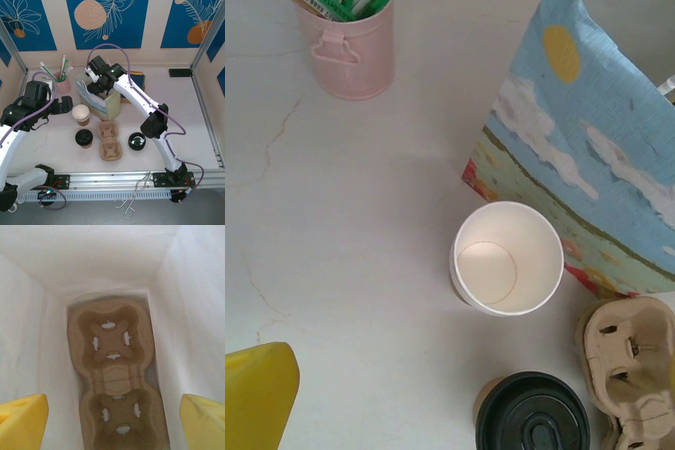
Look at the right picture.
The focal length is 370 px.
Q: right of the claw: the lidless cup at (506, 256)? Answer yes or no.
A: Yes.
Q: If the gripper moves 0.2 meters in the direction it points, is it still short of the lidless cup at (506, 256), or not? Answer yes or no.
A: Yes.
